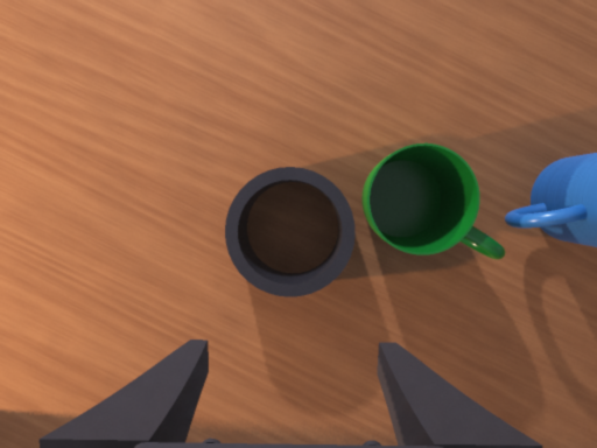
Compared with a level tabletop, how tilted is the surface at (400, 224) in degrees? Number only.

0

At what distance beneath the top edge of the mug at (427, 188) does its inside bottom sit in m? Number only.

0.070

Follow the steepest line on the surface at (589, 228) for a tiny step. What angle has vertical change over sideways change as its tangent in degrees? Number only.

90

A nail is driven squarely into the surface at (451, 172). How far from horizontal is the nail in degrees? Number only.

3

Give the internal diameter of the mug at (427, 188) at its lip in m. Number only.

0.071

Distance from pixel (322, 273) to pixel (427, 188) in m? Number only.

0.116

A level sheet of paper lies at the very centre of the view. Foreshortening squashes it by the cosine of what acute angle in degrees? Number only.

4

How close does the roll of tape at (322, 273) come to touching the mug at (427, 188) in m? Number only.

0.009

